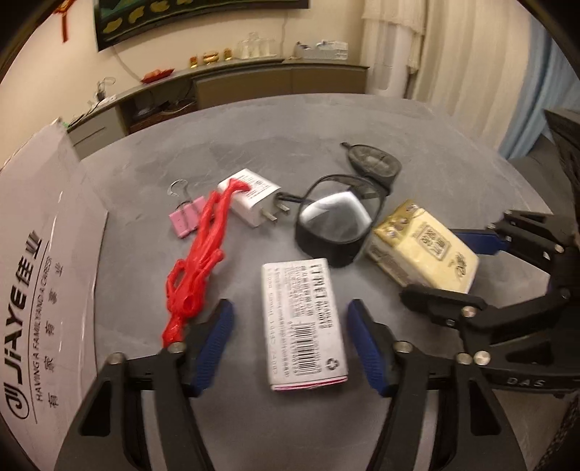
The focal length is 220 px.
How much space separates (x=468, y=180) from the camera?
0.219m

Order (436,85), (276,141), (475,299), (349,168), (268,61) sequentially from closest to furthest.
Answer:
(475,299)
(349,168)
(276,141)
(268,61)
(436,85)

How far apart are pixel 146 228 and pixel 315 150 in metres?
0.188

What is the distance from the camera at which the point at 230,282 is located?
13.6 cm

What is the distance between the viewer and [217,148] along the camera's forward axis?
0.237 m

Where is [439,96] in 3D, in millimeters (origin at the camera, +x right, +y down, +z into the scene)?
(1154, -1147, 1135)

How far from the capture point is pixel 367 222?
139mm

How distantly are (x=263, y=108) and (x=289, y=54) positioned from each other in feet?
4.905

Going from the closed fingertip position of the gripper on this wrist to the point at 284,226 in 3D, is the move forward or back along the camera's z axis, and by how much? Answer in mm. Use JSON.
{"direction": "forward", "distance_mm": 32}

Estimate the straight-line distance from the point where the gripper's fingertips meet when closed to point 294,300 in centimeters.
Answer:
2.1

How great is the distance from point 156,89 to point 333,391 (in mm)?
1786

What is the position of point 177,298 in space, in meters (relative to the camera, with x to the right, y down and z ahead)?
(-0.061, 0.029, 0.107)

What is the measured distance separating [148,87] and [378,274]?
1.425 meters

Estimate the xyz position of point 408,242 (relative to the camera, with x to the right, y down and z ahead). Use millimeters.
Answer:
(72, -2, 122)

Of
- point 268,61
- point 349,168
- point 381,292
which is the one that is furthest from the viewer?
point 268,61

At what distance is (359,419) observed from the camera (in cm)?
8.6

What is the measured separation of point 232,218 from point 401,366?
147 mm

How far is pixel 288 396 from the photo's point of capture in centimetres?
9.6

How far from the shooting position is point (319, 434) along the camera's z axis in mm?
82

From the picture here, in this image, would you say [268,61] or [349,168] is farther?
[268,61]

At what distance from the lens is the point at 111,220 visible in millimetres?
170

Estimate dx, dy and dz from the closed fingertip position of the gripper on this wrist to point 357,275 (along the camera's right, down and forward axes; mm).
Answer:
(44, -16, 9)

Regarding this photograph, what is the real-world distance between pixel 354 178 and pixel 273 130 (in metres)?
0.159

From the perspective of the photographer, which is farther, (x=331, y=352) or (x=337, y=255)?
(x=337, y=255)

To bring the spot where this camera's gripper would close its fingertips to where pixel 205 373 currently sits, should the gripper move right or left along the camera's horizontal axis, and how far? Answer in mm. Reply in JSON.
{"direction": "left", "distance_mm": 32}

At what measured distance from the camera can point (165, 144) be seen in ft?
0.838

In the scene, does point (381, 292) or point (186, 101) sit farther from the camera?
point (186, 101)
